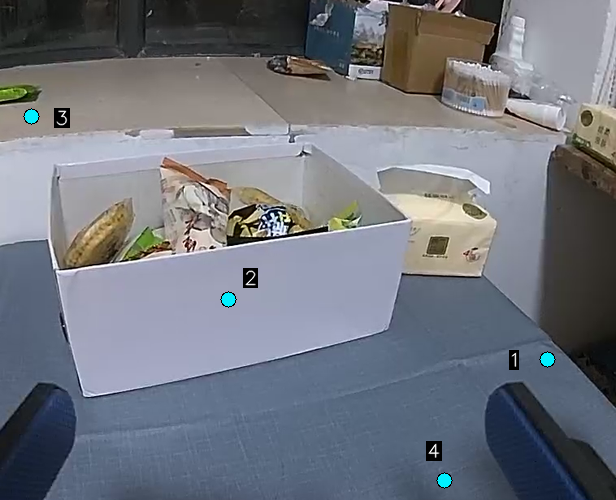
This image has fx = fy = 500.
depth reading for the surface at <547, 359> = 0.460 m.
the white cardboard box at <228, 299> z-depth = 0.368 m.
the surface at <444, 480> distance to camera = 0.331 m.
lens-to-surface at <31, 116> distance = 0.564 m.
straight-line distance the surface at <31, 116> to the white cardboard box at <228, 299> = 0.416 m.
